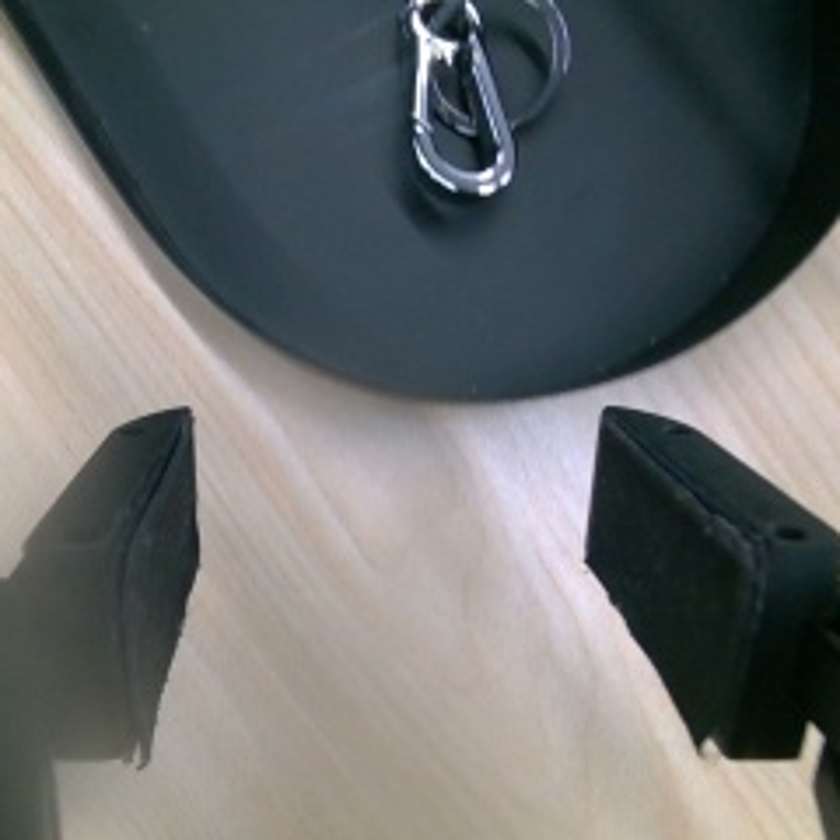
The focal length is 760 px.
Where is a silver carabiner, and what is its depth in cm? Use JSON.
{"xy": [439, 50], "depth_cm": 16.4}
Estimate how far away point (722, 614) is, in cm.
7.4
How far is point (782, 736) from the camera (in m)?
0.073
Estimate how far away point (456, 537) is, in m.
0.165
